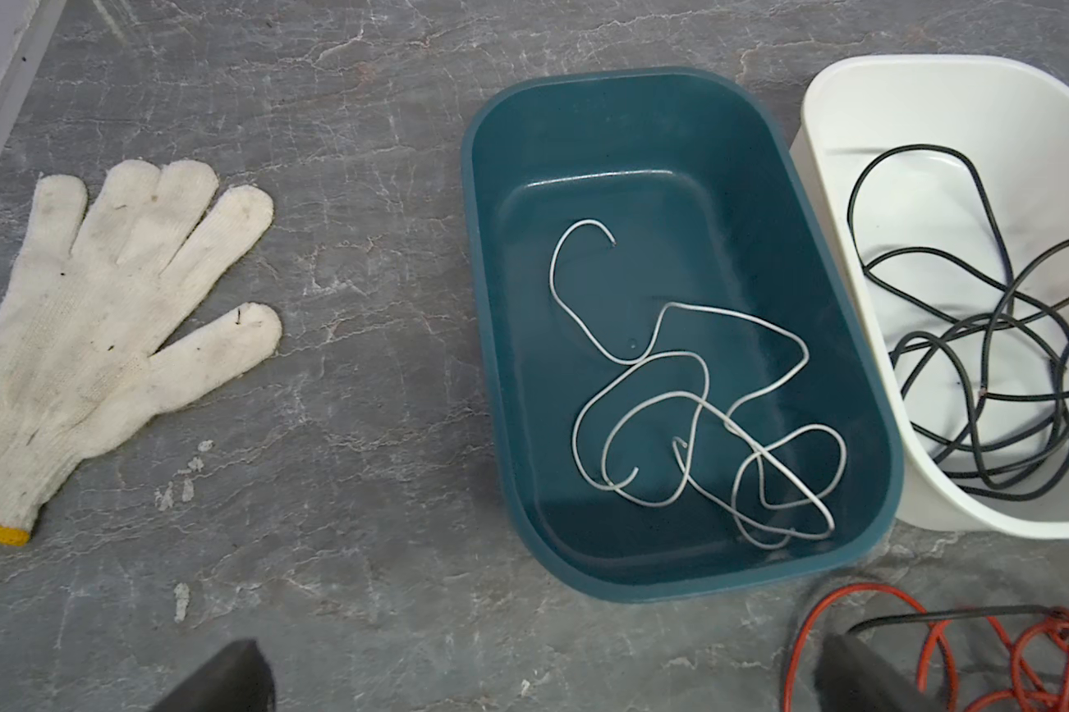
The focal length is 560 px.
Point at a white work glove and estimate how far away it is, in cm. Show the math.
Position in the image: (108, 336)
Edge pixels: (48, 500), (204, 163)
Size in the image = sqrt((204 - 48)**2 + (500 - 163)**2) = 371 px
Actual size ~ 19.3 cm
Distance from the camera = focal length * actual size / size in the image = 560 * 19.3 / 371 = 29.1 cm
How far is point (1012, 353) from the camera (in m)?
0.312
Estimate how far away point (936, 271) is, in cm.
33.2
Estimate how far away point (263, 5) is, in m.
0.404
